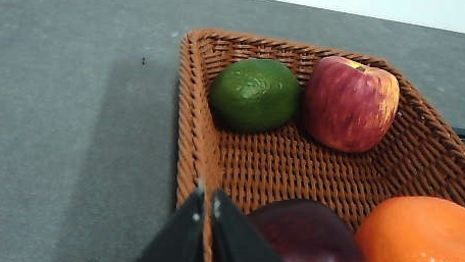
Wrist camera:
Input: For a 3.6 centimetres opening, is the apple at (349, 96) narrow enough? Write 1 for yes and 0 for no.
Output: 0
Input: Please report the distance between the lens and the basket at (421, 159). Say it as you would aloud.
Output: thirty-three centimetres
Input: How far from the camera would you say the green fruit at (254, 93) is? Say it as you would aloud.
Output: thirty-four centimetres
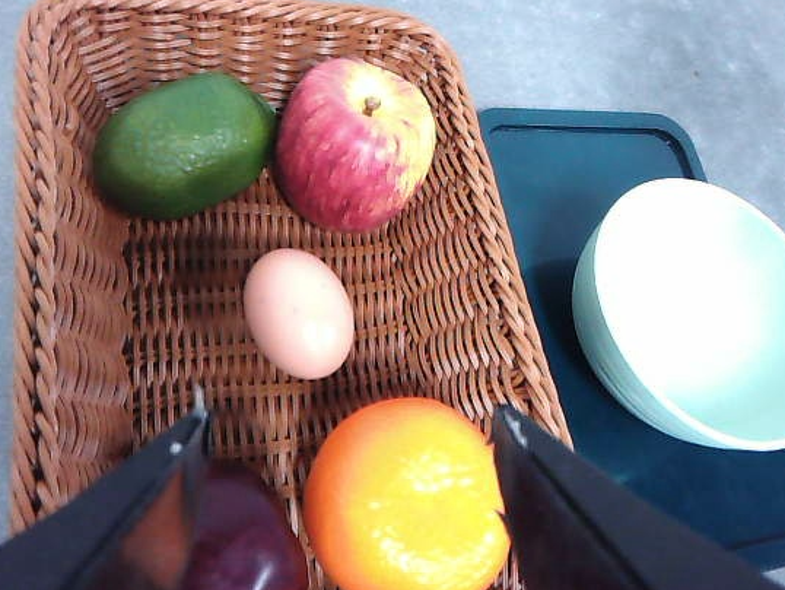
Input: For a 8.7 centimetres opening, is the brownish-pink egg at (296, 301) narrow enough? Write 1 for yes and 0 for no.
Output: 1
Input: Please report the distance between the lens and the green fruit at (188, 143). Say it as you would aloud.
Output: twenty-seven centimetres
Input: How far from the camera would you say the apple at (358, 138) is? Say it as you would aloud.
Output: twenty-seven centimetres
